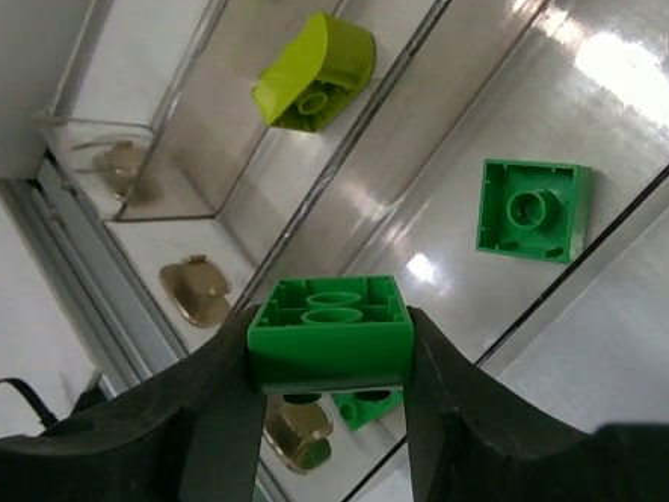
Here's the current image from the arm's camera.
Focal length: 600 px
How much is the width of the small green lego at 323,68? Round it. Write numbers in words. Three centimetres
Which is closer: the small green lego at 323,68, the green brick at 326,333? The green brick
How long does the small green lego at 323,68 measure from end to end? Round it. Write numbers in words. Five centimetres
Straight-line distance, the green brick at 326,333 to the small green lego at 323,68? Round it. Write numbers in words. Fourteen centimetres
